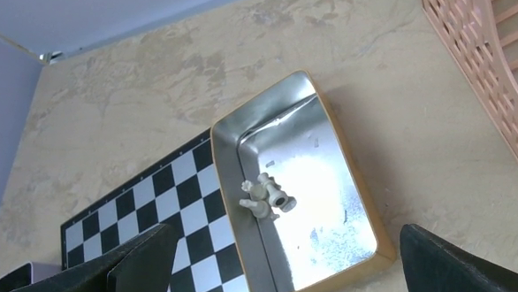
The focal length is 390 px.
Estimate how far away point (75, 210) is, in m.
0.535
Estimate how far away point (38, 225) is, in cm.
56.7
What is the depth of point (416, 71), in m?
0.352
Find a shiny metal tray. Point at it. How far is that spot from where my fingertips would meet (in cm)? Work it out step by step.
Where the fingertips would meet: pixel (286, 232), depth ≈ 15.0 cm
Shiny metal tray: pixel (277, 138), depth ≈ 40.2 cm
Ahead = object depth - fingertip depth = 40.2 - 15.0 = 25.2 cm
Right of the fingertips ≈ -1.3 cm
Down from the fingertips ≈ -7.2 cm
Total distance = √(ahead² + right² + down²) = √(25.2² + (-1.3)² + (-7.2)²) = 26.2 cm
